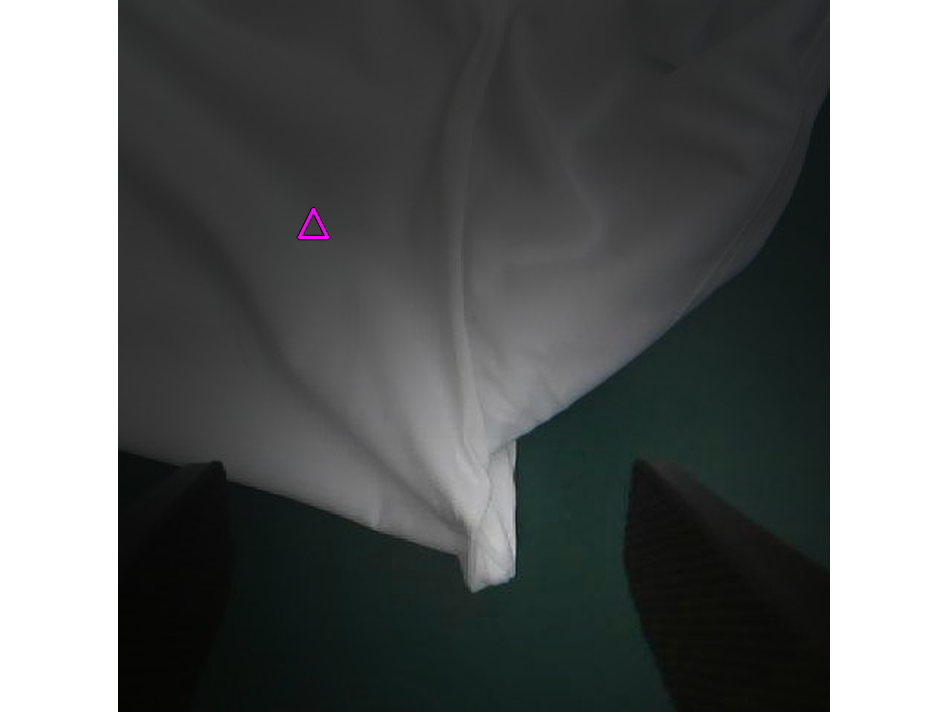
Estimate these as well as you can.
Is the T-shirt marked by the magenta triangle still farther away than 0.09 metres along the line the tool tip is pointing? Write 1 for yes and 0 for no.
1
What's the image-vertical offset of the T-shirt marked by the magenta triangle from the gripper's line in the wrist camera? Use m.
up 0.011 metres
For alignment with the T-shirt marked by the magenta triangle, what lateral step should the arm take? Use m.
left 0.040 metres
